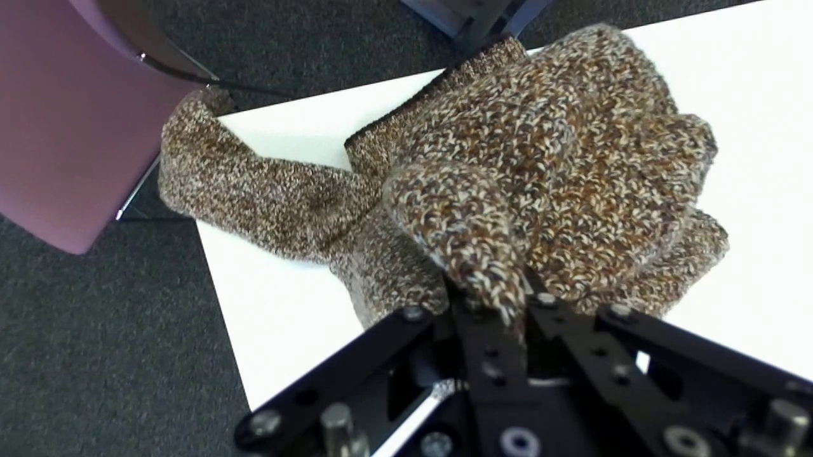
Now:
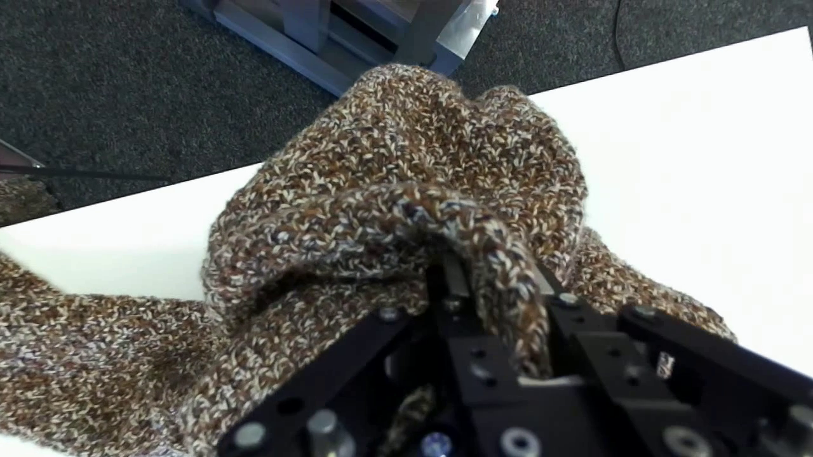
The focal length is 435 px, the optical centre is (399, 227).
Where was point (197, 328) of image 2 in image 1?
[335, 183]
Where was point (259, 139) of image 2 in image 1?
[366, 65]
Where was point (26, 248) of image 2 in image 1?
[239, 129]
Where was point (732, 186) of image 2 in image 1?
[751, 124]
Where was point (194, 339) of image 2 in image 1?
[333, 191]
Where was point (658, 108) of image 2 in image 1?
[693, 54]
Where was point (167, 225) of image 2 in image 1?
[319, 121]
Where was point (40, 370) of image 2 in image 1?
[252, 199]
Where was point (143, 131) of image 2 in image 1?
[274, 53]
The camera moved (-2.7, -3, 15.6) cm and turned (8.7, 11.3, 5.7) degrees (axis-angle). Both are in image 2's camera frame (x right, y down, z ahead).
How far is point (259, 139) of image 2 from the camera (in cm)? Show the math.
In image 1: (366, 65)
Lens distortion: small
Without the rotation = (366, 65) rotated by (-8.7, -11.3, -5.7) degrees = (268, 140)
Parallax in x = 268 - 259 = 9 px, too small to triangulate
Estimated depth: about 101.8 cm
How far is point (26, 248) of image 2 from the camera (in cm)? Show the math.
In image 1: (239, 129)
Lens distortion: small
Without the rotation = (239, 129) rotated by (-8.7, -11.3, -5.7) degrees = (131, 212)
Parallax in x = 131 - 26 = 105 px
Pixels from centre = 131 - 399 = -268 px
Depth = (focal length * move right - pixels from centre * move ahead) / parallax = (435 * (-2.7) - (-268) * 15.6) / 105 = (-1174.5 - (-4180.8)) / 105 = 3006.3 / 105 = 28.6 cm
